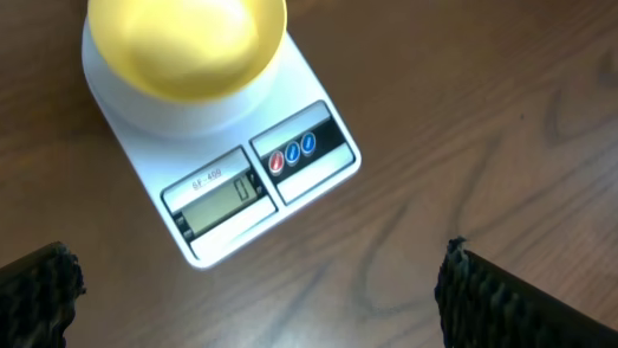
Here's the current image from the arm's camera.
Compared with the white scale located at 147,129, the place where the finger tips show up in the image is lower.
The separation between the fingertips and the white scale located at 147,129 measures 18.7 centimetres.
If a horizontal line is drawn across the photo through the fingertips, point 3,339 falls below it.
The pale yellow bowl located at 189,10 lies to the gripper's left.
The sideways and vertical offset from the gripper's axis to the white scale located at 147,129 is 7.8 centimetres left and 3.9 centimetres down.
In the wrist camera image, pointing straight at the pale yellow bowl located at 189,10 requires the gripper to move up.
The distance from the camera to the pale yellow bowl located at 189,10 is 27.6 centimetres.
